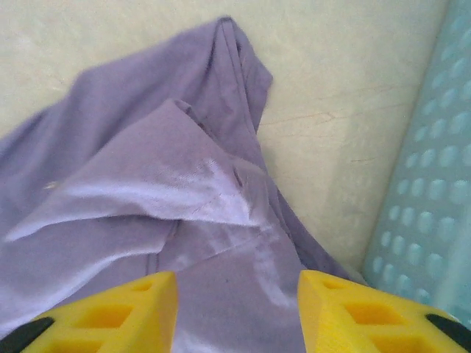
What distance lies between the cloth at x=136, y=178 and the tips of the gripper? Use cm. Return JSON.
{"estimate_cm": 7.1}
